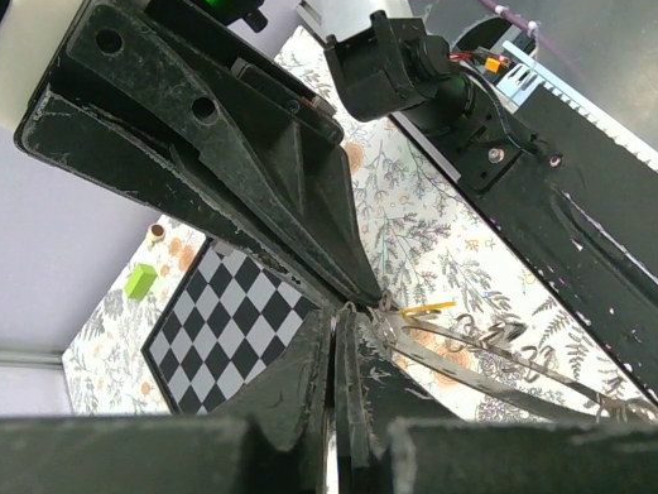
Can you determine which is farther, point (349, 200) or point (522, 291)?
point (522, 291)

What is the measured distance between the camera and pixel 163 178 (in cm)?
17.8

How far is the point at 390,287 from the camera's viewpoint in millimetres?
547

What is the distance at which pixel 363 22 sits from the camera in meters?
0.425

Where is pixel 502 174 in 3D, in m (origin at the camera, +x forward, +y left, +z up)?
(0.489, -0.158, 0.065)

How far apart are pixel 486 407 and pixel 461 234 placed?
158 mm

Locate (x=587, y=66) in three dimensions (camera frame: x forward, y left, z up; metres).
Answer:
(0.461, -0.224, 0.156)

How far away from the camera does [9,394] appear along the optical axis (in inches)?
34.81

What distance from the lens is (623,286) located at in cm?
40.5

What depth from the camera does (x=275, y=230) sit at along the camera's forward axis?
0.170 metres

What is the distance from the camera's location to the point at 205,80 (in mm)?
183

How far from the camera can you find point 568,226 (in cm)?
44.1

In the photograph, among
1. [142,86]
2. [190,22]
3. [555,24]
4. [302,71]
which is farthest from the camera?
[302,71]

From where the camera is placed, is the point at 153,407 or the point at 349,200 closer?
the point at 349,200

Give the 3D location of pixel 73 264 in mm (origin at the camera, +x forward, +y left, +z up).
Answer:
(877, 405, -29)

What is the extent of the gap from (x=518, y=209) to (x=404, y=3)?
7.81 inches

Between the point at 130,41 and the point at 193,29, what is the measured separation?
0.038 m

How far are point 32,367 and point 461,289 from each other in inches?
31.45

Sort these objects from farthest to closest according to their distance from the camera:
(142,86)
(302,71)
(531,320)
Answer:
(302,71), (531,320), (142,86)

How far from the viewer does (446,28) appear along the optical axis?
0.572 metres

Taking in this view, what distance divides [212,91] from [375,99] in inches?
10.87

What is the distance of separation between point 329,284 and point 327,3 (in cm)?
33.8

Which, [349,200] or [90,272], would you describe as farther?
[90,272]
